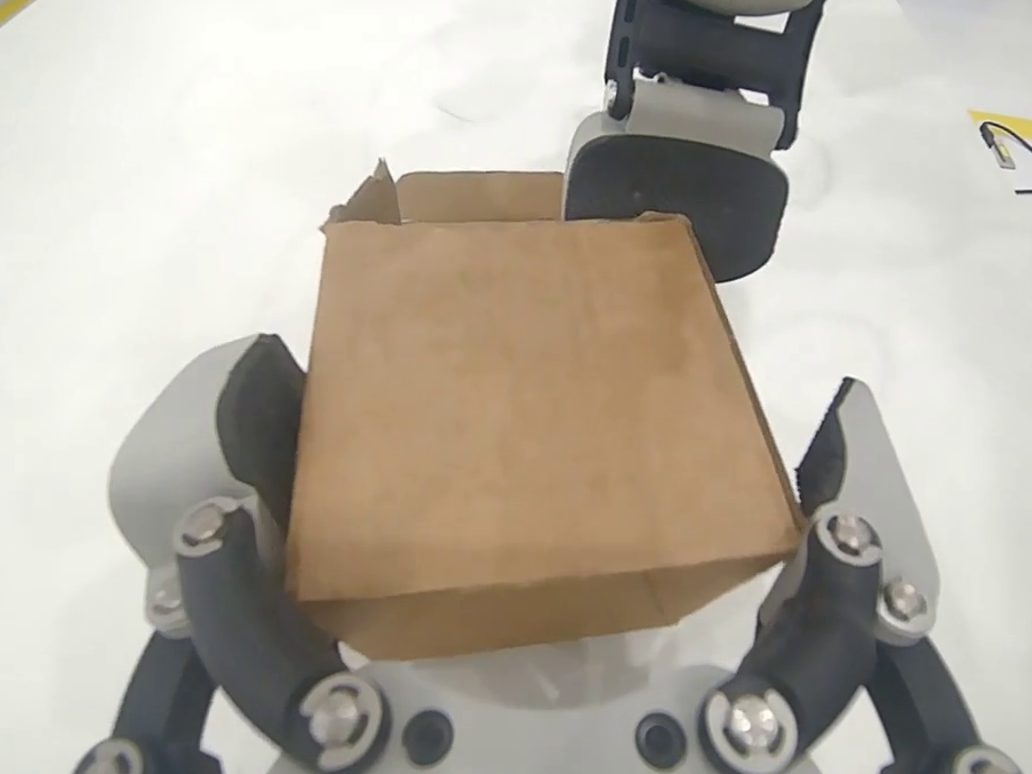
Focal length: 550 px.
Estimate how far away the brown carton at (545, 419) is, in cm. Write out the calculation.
Physical span ~ 7.9 cm
Endpoints: (303, 408), (771, 431)
Span in the image = sqrt((771 - 303)**2 + (431 - 408)**2) = 469 px
Distance from the camera = focal length * physical span / span in the image = 550 * 7.9 / 469 = 9.3 cm
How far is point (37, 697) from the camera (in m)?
0.13
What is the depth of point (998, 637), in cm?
15.3
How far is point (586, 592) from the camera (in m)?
0.09
